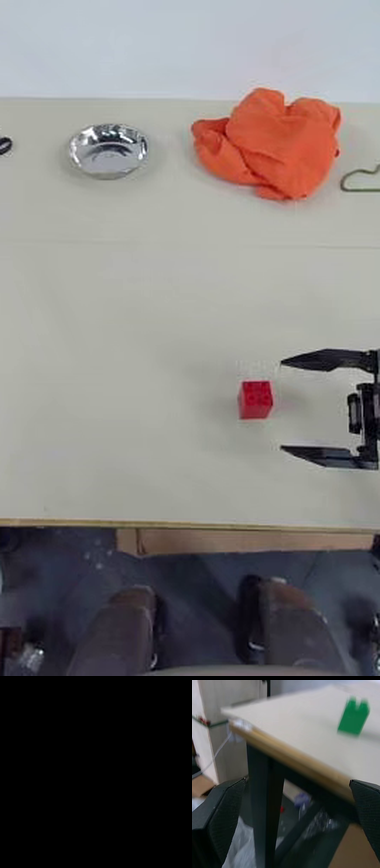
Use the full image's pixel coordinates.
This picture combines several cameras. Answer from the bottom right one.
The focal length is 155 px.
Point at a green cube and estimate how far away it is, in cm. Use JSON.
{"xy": [353, 716], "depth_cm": 22.3}
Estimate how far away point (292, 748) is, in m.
0.20
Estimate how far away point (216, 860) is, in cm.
6.6
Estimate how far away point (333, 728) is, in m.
0.25
